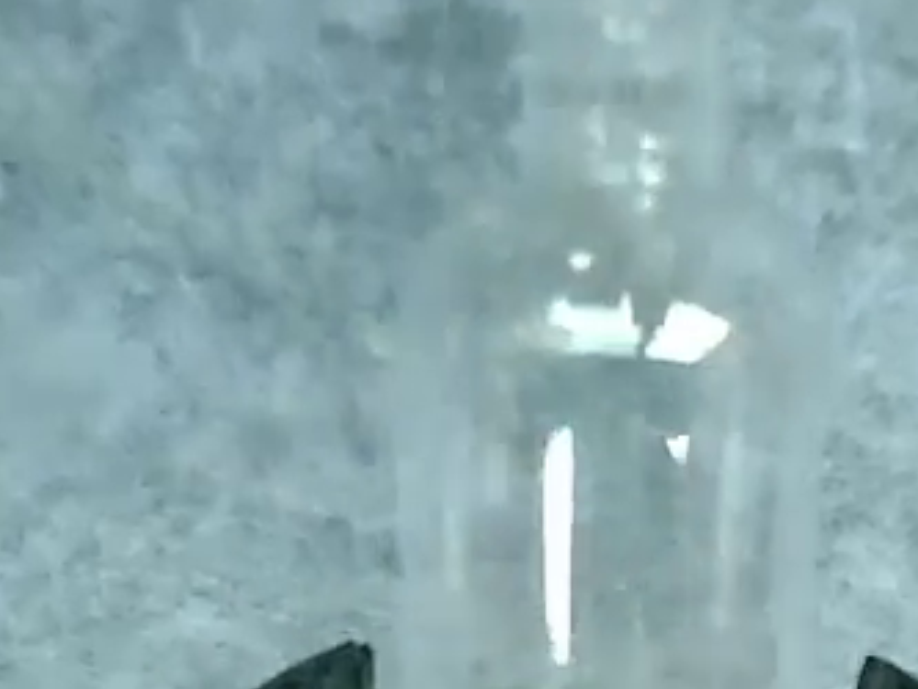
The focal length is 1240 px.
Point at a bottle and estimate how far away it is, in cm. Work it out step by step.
Location: (613, 340)
Opposite edges: (401, 546), (811, 561)
Size in the image = sqrt((811 - 401)**2 + (561 - 546)**2) = 410 px
Real size ~ 4.9 cm
Depth = focal length * real size / size in the image = 1240 * 4.9 / 410 = 14.8 cm
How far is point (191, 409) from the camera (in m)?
0.143
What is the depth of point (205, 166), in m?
0.131
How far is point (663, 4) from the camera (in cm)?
12.3
